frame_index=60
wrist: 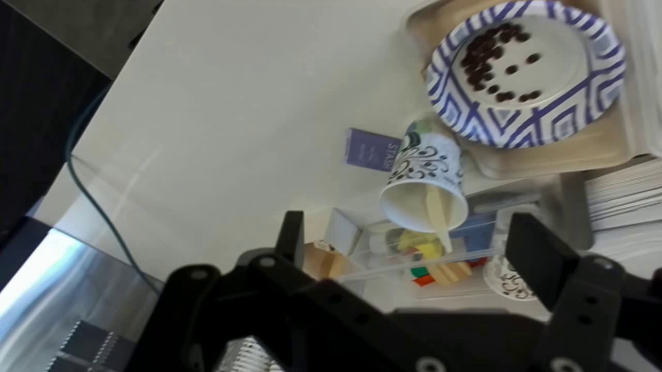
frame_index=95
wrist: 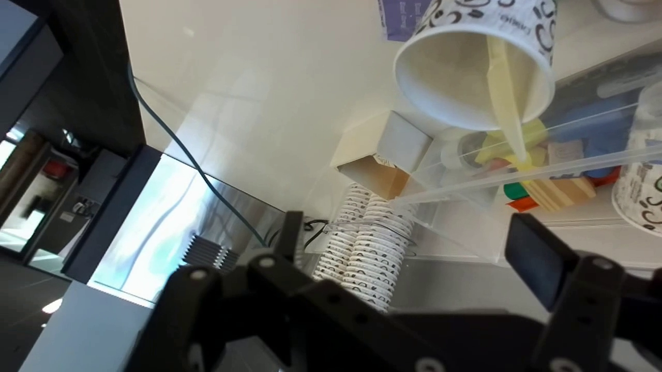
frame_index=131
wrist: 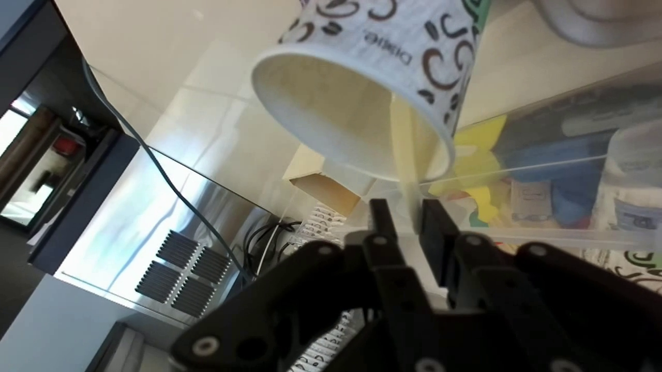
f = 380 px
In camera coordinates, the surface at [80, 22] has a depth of 503 mm.
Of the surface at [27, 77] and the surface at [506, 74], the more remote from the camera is the surface at [27, 77].
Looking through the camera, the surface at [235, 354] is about 82 mm away.
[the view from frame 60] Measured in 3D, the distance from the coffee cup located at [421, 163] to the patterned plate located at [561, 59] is 144 mm.
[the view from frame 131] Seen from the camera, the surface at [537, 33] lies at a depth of 209 mm.
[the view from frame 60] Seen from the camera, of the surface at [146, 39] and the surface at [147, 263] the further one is the surface at [147, 263].
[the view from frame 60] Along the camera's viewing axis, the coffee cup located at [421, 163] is 368 mm out.
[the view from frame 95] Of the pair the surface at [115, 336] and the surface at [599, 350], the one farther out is the surface at [115, 336].
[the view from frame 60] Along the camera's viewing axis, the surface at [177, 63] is 468 mm out.
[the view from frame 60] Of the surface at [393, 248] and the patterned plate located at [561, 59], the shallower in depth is the patterned plate located at [561, 59].
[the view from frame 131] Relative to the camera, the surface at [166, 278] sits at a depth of 1179 mm.
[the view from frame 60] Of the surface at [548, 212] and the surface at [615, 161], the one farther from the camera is the surface at [548, 212].
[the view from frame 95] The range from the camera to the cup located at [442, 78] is 255 mm.
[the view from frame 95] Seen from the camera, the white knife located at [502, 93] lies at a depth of 231 mm.
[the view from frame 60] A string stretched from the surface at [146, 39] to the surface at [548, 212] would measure 516 mm.
